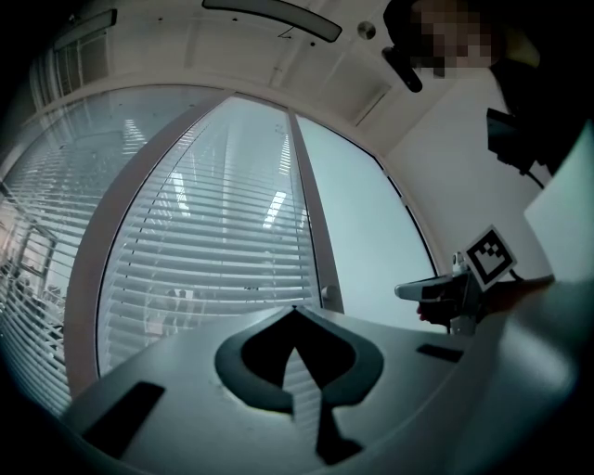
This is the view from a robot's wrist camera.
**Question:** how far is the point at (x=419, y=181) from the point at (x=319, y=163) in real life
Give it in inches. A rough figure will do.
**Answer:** 47 in.

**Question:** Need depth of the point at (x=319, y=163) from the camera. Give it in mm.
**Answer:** 576 mm.

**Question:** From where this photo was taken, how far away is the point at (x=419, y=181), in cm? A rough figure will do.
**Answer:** 103 cm.

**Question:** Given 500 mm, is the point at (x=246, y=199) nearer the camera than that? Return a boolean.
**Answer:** True

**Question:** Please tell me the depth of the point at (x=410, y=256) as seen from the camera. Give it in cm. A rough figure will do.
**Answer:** 58 cm.

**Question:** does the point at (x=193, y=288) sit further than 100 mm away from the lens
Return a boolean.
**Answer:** True

